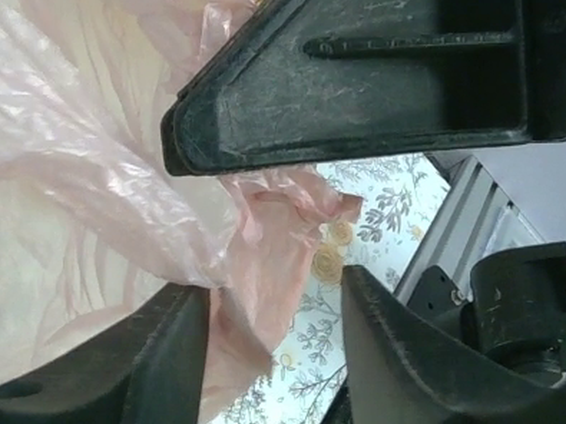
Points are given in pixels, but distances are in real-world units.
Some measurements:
Q1. Compute the norm of the vector from the spot at 403,300 to the spot at 368,204. A rough figure will do.
A1. 9 cm.

Q2. Compute the norm of the vector from the spot at 530,194 to the spot at 330,153. A rough figure will do.
A2. 66 cm.

Q3. Which is closer: the spot at 536,174, the spot at 403,300?
A3. The spot at 403,300.

Q4. Camera distance of the spot at 483,10? A rough figure will do.
A4. 14 cm.

Q5. How far away from the viewer does the spot at 530,194 sit? A rough figure will do.
A5. 72 cm.

Q6. Where along the depth axis is the spot at 416,364, counting from the camera? A rough figure will do.
A6. 8 cm.

Q7. How much more remote from the camera is the spot at 368,204 than the spot at 330,153? A rough figure will do.
A7. 43 cm.

Q8. What's the distance between the spot at 483,10 and the spot at 536,174? A rough figure will do.
A8. 62 cm.

